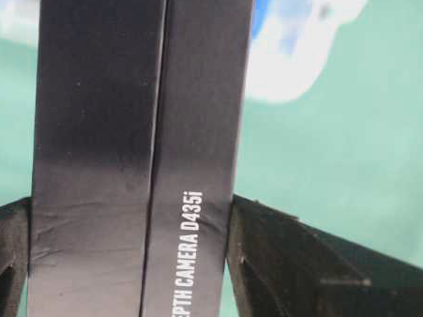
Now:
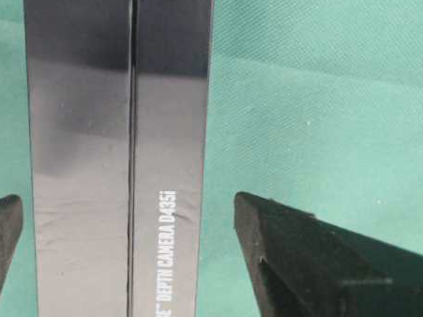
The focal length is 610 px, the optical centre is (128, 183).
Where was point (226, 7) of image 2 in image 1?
hidden
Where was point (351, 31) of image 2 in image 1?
hidden
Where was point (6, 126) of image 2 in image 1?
hidden
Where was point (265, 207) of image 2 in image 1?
on the gripper
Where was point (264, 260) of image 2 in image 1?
on the gripper
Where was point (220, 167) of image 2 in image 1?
hidden
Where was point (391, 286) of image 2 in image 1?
on the gripper
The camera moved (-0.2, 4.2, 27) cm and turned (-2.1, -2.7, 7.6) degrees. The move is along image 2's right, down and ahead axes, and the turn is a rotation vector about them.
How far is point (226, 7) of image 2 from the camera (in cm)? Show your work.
Same point in image 1: hidden, so can't triangulate
Depth by eye ≈ 25.0 cm
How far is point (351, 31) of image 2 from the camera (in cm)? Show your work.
Same point in image 1: hidden, so can't triangulate
Depth by eye ≈ 24.8 cm
